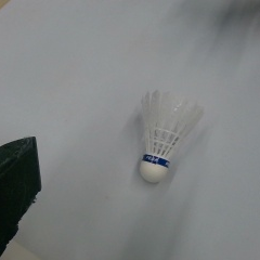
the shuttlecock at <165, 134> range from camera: 22 cm
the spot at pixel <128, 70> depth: 31 cm
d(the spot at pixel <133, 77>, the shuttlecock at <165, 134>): 12 cm
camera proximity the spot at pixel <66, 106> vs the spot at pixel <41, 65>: The spot at pixel <66, 106>
